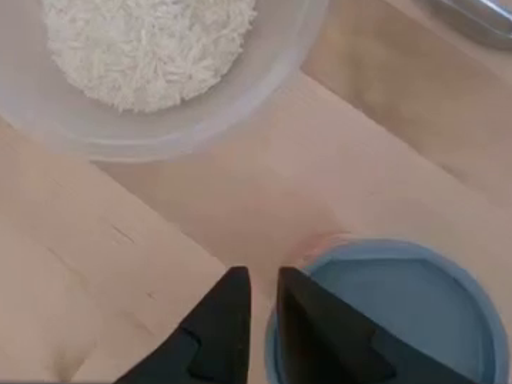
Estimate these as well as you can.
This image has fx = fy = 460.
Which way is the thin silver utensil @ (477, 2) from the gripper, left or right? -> Right.
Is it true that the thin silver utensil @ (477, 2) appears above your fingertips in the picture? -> Yes.
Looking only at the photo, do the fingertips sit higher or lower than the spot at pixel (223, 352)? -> Higher.
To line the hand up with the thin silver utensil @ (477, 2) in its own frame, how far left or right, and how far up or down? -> Right 9.9 centimeters and up 6.9 centimeters.
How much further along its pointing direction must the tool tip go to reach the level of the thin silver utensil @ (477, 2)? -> 12.4 centimeters.
